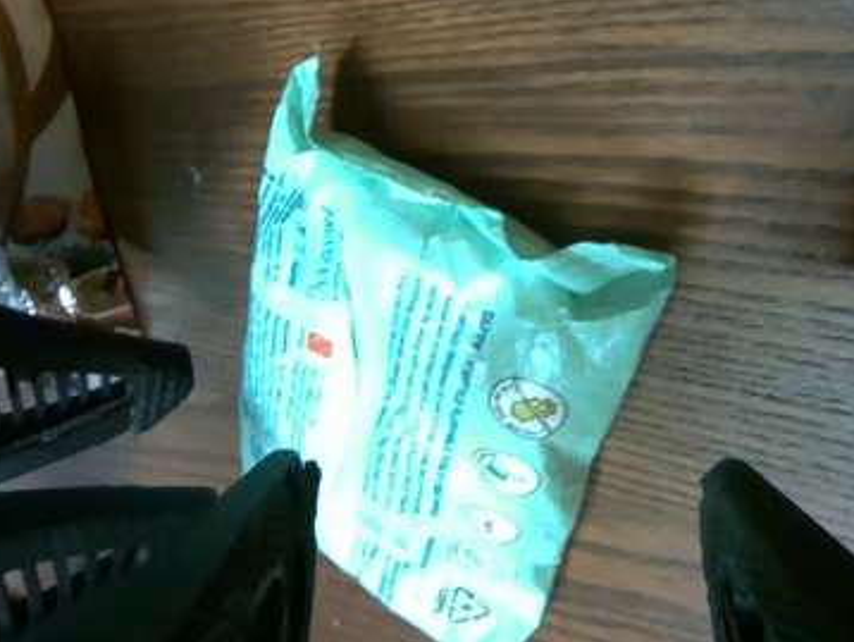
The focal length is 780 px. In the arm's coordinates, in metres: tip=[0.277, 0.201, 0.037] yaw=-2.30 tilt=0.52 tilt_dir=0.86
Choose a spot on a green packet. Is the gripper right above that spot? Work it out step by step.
Green packet: pixel (447, 332)
Going straight down, the gripper lands at: (627, 365)
Gap right in the picture ~ -0.027 m
Gap up in the picture ~ 0.002 m
Picture right, in the arm's axes = (cos(yaw), sin(yaw)) = (cos(-2.30), sin(-2.30)) = (-0.666, -0.746)
Picture up, in the arm's axes = (-sin(yaw), cos(yaw)) = (0.746, -0.666)
Move = gap right * picture right + gap up * picture up = -0.027 * (-0.666, -0.746) + 0.002 * (0.746, -0.666) = (0.019, 0.019) m
Goal = tip + move = (0.277, 0.201) + (0.019, 0.019) = (0.296, 0.220) m
Distance to move = sqrt(0.019**2 + 0.019**2) = 0.027 m
Lined up (within 0.02 m)? 0.027 >= 0.02, so no
